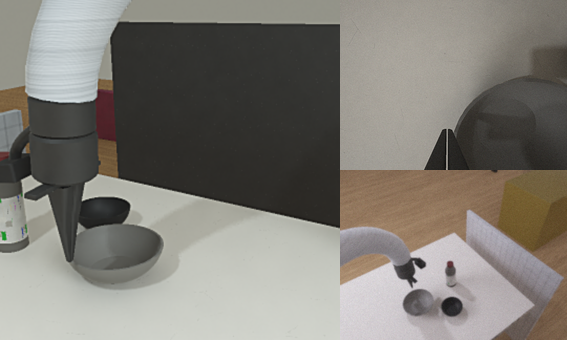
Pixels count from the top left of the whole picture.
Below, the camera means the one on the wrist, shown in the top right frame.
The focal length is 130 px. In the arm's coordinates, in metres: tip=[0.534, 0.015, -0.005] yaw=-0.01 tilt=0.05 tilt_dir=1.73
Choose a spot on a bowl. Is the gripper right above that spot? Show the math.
Bowl: pixel (523, 129)
Spot straight below the gripper: (447, 107)
Offset right in the picture: about 0.088 m
Offset up in the picture: about -0.025 m
Picture right, in the arm's axes = (cos(yaw), sin(yaw)) = (cos(-0.01), sin(-0.01)) = (1.000, -0.010)
Picture up, in the arm's axes = (-sin(yaw), cos(yaw)) = (0.010, 1.000)
Move = offset right * picture right + offset up * picture up = 0.088 * (1.000, -0.010) + (-0.025) * (0.010, 1.000) = (0.088, -0.026) m
Goal = tip + move = (0.534, 0.015) + (0.088, -0.026) = (0.622, -0.011) m
Distance to move = sqrt(0.088^2 + (-0.026)^2) = 0.092 m
Lined up (within 0.02 m)? 0.092 >= 0.02, so no
